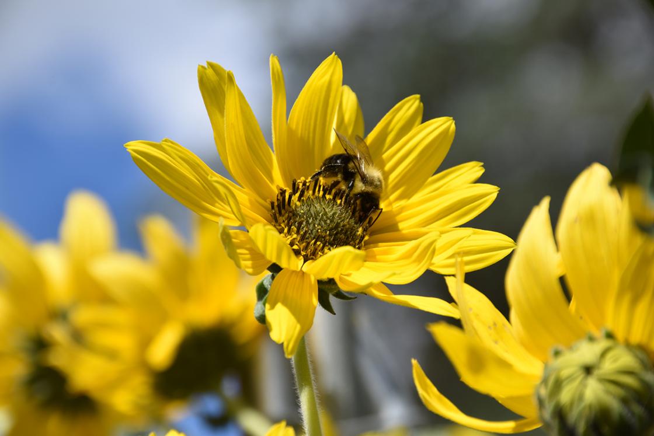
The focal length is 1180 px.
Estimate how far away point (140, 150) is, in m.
0.20
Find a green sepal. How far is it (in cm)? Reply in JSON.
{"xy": [262, 297], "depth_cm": 19.9}
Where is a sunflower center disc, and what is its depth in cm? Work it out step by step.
Position in the image: (320, 218)
Edge pixels: (270, 207), (368, 228)
Size in the image = √((368 - 270)² + (228 - 207)²) = 100 px
True size ≈ 2.0 cm
Distance = focal length · true size / size in the image = 1180 · 2.0 / 100 = 23.6 cm
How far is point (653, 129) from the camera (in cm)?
15.0
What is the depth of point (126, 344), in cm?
30.8
